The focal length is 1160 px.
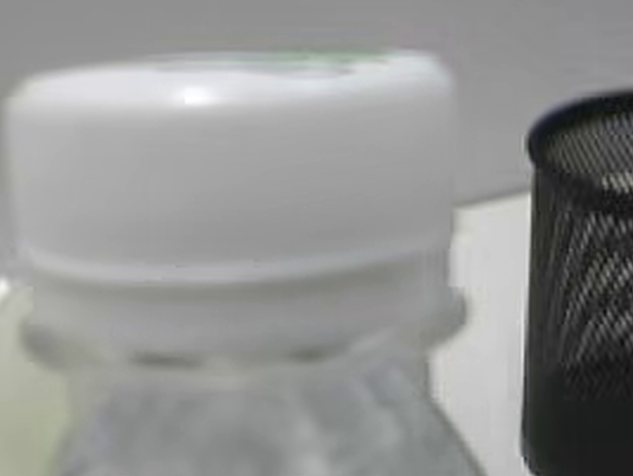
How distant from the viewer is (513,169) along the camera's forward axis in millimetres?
517

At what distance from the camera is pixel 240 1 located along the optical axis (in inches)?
17.41

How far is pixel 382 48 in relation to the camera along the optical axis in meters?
0.471

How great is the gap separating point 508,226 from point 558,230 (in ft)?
0.722

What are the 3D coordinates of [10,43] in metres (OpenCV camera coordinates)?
(-0.109, -0.069, 0.416)

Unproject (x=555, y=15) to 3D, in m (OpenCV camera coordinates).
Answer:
(0.098, -0.091, 0.494)

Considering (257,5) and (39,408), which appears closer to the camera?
(39,408)

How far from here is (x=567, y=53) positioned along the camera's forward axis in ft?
1.651

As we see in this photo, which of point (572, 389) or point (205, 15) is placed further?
point (205, 15)

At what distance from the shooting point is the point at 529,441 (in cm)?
35.3

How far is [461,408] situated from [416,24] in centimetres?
16.0

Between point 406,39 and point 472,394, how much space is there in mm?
149

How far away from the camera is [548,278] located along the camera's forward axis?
32.0 centimetres

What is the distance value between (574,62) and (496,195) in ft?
0.210

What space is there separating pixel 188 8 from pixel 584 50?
17.5 cm

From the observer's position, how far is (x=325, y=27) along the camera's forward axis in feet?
1.504

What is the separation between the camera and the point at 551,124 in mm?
339

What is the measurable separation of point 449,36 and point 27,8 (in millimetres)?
168

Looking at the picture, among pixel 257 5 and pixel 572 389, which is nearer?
pixel 572 389

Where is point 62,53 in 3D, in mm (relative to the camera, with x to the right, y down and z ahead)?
(-92, -67, 425)

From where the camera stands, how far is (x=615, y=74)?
0.516 meters
